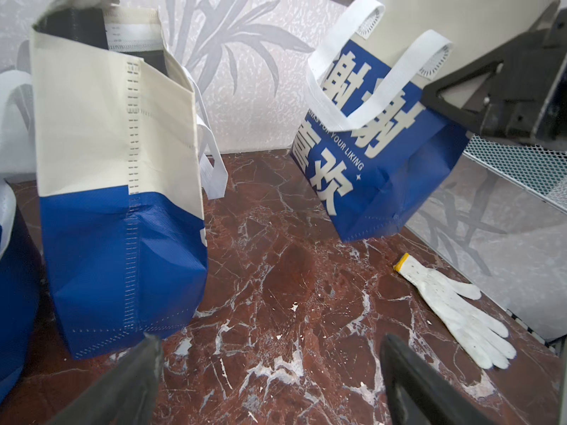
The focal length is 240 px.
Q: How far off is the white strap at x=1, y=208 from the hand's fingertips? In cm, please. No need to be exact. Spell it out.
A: Twenty-four centimetres.
